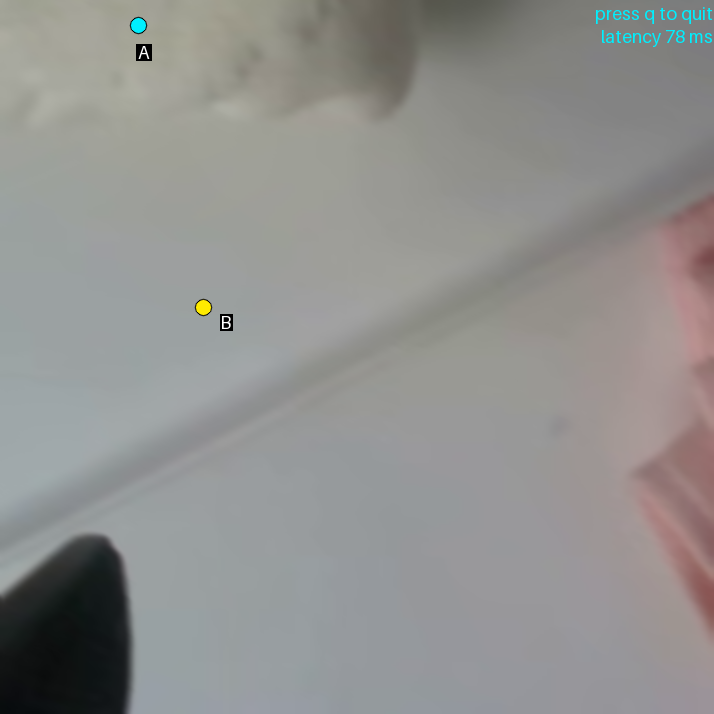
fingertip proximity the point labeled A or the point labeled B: point labeled A
